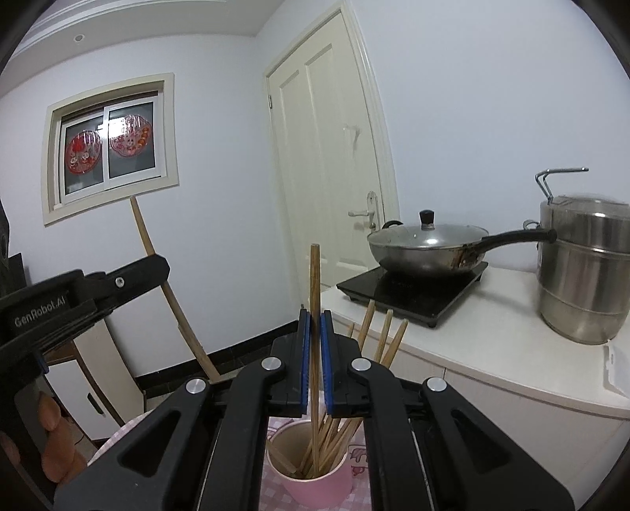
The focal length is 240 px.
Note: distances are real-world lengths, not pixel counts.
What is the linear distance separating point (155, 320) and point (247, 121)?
58.36 inches

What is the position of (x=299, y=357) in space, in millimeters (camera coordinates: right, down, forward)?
(-5, 36, 83)

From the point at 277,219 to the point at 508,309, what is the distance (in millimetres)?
1520

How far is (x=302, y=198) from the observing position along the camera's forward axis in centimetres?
144.5

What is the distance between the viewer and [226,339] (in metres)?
1.59

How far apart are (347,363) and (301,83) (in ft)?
4.87

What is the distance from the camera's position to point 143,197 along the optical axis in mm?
1199

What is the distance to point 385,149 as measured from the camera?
851mm

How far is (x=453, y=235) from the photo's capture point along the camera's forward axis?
49.3cm

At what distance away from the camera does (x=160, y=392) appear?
4.068ft

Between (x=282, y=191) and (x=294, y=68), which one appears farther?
(x=282, y=191)

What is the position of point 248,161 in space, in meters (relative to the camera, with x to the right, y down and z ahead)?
(-0.443, -0.646, 1.528)

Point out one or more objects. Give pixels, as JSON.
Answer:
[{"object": "cup", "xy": [323, 488]}]

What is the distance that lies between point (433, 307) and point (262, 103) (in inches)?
68.75

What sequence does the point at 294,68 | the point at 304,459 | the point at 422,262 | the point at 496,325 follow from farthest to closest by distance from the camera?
1. the point at 294,68
2. the point at 422,262
3. the point at 496,325
4. the point at 304,459

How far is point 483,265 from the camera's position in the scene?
1.765ft

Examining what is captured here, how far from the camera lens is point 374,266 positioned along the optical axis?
1.09 metres

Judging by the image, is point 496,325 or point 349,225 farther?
point 349,225
